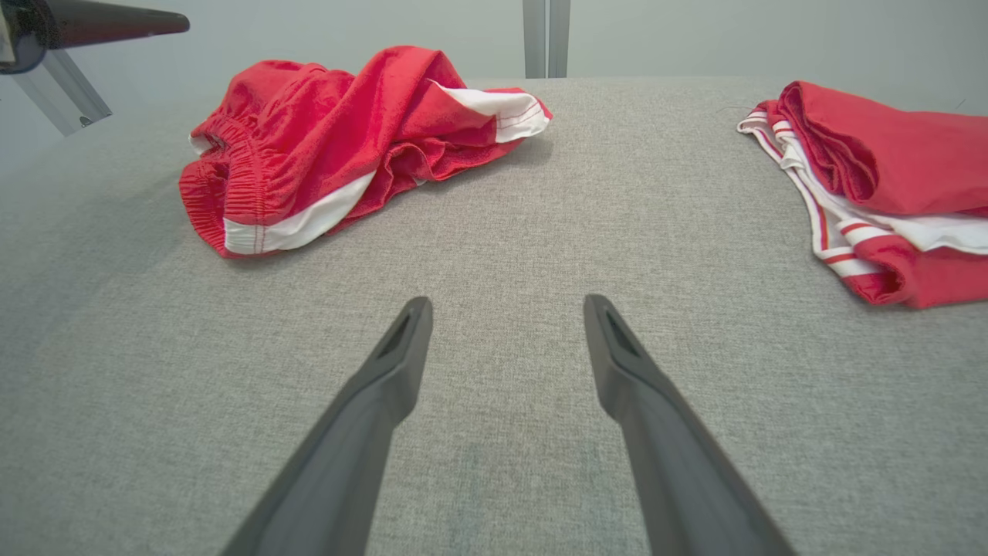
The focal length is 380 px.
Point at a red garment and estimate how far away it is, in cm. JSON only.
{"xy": [320, 140], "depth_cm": 22.2}
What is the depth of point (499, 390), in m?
0.172
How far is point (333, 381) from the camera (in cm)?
18.2
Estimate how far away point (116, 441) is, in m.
0.179
